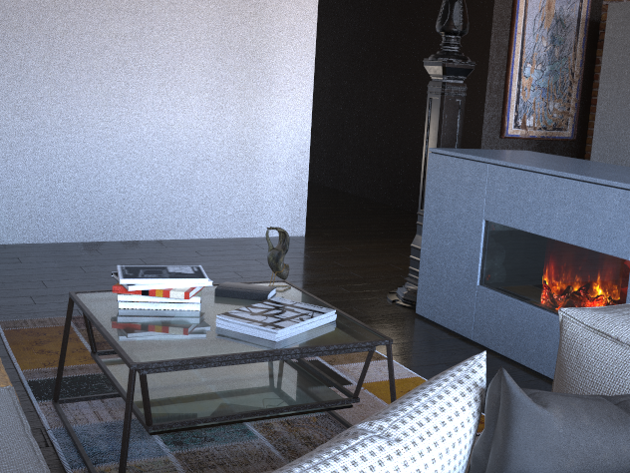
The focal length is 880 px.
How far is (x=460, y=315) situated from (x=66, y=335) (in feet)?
6.12

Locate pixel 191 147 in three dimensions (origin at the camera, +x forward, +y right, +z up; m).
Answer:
(5.95, -0.81, 0.59)

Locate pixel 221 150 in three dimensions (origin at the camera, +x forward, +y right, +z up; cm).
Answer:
(605, -63, 58)

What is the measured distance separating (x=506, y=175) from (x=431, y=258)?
0.70 meters

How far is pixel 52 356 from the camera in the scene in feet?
11.4

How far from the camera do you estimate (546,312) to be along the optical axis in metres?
3.51

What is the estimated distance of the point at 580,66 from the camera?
7210 millimetres

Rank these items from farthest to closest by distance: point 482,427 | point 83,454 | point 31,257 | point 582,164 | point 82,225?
point 82,225 → point 31,257 → point 582,164 → point 482,427 → point 83,454

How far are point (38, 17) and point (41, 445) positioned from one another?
3419 millimetres

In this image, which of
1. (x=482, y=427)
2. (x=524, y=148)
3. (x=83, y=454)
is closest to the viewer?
(x=83, y=454)

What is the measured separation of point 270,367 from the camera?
290 cm

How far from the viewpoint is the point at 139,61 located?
5.70 metres

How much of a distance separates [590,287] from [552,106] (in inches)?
163

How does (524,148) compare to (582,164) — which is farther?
(524,148)

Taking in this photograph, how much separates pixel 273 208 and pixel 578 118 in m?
2.86

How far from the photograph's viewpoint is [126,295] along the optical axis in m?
2.72

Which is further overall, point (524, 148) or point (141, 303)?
point (524, 148)

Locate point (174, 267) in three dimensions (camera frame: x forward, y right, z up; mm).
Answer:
(2885, -449, -102)

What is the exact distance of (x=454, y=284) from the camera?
13.4 ft

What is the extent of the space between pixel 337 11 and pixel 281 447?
7057 millimetres

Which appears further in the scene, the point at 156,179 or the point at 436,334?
the point at 156,179

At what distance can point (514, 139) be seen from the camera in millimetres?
7118

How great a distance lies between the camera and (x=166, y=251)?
18.4ft
